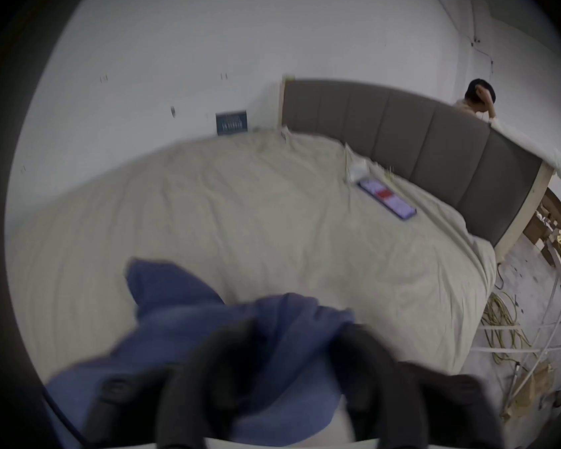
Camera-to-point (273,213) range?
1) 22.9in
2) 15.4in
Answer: 2) 15.4in
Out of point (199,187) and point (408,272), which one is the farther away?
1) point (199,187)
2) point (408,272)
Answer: 1) point (199,187)
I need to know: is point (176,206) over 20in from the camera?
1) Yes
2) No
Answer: 2) No
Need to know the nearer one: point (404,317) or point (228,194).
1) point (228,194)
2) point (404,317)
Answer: 2) point (404,317)
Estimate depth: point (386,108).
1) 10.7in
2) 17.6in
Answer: 2) 17.6in
